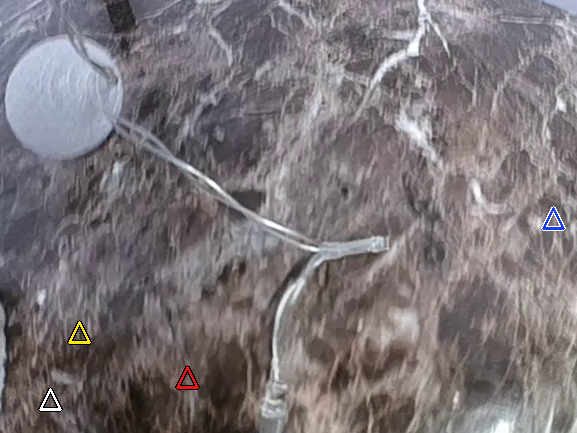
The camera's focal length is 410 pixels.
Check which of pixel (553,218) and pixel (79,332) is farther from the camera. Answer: Pixel (553,218)
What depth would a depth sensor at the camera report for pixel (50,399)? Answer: Roughly 10.1 cm
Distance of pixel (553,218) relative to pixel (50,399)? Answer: Roughly 18.7 cm
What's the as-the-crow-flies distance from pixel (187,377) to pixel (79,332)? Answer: Roughly 4.0 cm
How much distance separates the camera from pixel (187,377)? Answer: Roughly 10.7 cm
